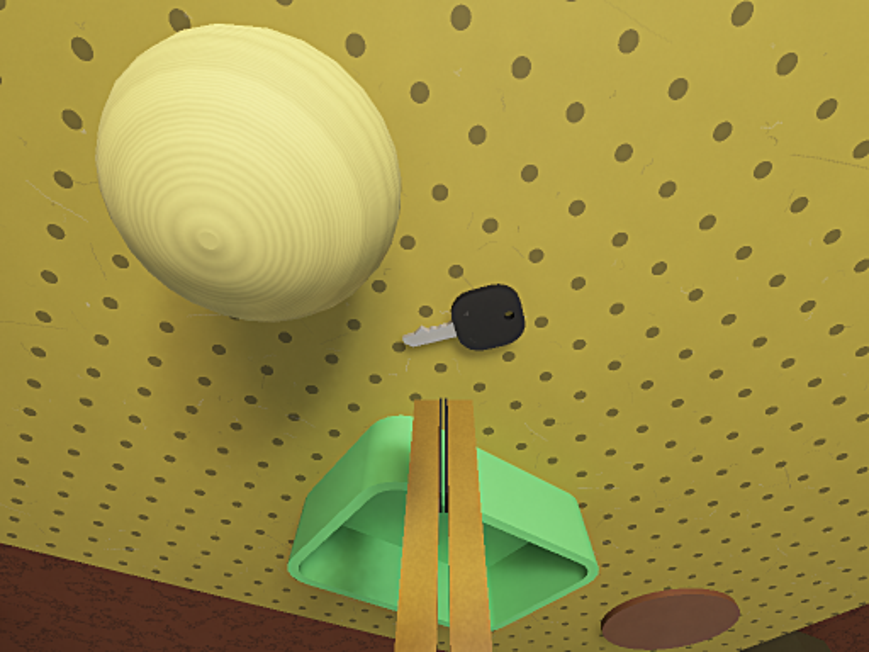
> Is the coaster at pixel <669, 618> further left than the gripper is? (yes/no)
No
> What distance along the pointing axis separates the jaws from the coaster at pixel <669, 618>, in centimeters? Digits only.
3.6
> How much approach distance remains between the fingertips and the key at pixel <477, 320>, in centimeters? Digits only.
3.7
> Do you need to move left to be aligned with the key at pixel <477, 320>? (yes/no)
No
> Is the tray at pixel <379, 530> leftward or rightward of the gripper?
left
